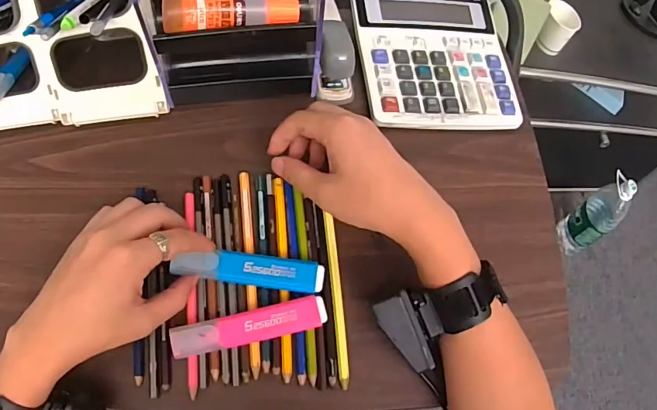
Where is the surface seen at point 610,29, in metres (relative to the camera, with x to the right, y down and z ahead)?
(0.671, -0.383, 0.889)

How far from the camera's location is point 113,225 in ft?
0.97

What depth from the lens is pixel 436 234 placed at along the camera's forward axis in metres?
0.32

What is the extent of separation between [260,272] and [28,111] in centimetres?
26.5

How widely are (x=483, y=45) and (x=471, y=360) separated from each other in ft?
1.02

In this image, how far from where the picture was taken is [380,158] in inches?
12.98

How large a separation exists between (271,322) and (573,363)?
115.1 centimetres

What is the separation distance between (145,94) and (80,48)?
112 millimetres

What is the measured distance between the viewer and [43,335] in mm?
253

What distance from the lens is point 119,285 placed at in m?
0.28

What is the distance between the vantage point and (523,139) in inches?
17.78

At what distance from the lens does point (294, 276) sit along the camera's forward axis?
1.180 feet

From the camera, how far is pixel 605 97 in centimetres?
94.9

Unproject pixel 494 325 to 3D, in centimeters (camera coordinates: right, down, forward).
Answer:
(12.0, 7.9, 31.1)

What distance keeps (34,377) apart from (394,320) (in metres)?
0.25

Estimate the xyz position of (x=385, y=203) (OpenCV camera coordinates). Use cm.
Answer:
(3.9, -0.1, 32.4)

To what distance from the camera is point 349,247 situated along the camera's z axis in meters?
0.39
